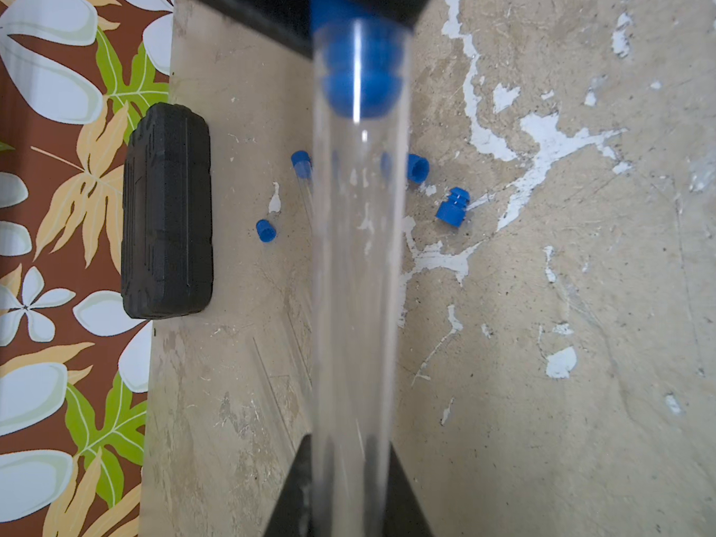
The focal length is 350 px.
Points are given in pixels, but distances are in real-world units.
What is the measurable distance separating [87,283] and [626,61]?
0.643 metres

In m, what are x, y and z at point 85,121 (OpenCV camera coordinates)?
(-0.411, -0.207, 0.512)

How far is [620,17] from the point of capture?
0.174 meters

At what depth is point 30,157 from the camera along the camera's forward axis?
46.4 centimetres

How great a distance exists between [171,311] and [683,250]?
43.4cm

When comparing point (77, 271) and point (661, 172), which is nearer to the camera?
point (661, 172)

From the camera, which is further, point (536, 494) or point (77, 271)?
point (77, 271)

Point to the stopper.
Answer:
[355, 72]

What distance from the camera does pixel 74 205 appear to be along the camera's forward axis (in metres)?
0.502

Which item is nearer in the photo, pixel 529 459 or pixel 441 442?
pixel 529 459

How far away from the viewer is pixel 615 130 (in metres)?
0.174

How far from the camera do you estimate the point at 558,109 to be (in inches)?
7.50

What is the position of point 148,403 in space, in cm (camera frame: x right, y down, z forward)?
(-33.0, 19.7, 55.3)

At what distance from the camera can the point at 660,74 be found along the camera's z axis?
164 millimetres

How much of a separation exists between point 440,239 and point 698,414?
0.138m

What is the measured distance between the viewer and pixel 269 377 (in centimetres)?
34.7

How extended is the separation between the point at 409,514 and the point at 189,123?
481mm

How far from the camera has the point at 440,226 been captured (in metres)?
0.233
